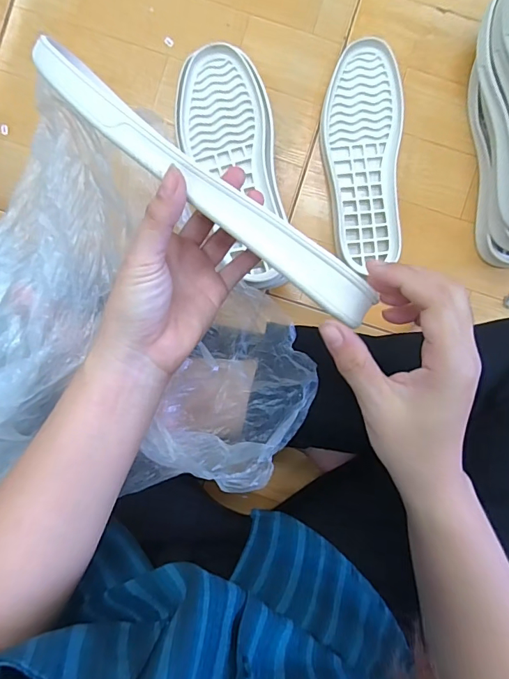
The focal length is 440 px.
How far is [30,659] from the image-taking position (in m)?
0.193

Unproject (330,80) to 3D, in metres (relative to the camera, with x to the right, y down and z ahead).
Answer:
(0.091, -0.312, 0.534)

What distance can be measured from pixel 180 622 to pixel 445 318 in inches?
8.55

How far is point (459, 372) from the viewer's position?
0.813ft

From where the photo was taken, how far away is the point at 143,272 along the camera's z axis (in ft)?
0.873

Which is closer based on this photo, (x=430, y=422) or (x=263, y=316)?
(x=430, y=422)

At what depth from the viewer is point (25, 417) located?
12.16 inches

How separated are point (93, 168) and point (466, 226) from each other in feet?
1.449

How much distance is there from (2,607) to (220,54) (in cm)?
55.1

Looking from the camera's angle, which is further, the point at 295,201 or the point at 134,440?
the point at 295,201

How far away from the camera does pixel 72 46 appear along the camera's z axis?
0.534m

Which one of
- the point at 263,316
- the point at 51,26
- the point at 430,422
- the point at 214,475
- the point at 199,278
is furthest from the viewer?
the point at 51,26

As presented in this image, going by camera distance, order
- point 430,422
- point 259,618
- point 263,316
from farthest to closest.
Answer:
point 263,316 > point 259,618 > point 430,422

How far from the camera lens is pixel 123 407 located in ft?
0.951

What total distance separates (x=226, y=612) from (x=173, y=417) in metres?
0.172

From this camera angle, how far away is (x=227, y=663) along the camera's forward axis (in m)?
0.237

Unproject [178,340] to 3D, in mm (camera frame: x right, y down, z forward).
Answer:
(-51, 1, 296)

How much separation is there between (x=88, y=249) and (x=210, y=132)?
0.278 meters

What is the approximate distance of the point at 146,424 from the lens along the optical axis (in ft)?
1.009

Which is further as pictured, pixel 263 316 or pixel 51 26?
pixel 51 26

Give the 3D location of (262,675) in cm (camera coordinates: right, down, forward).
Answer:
(0.5, 19.4, 25.7)

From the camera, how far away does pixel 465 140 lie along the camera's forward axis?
21.43 inches

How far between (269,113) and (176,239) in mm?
265
